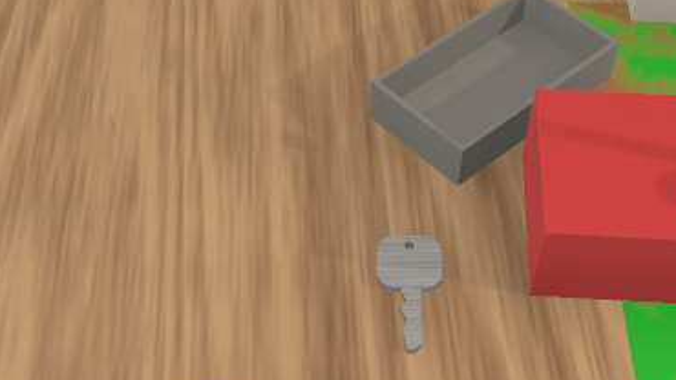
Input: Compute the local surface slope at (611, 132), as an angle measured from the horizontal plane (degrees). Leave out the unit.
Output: 0
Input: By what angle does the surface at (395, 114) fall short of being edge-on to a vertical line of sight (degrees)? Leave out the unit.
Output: 1
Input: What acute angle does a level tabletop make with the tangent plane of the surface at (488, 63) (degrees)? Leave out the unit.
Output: 0
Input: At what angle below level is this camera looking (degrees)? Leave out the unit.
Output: 49
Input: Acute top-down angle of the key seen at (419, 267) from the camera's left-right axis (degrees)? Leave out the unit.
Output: 88
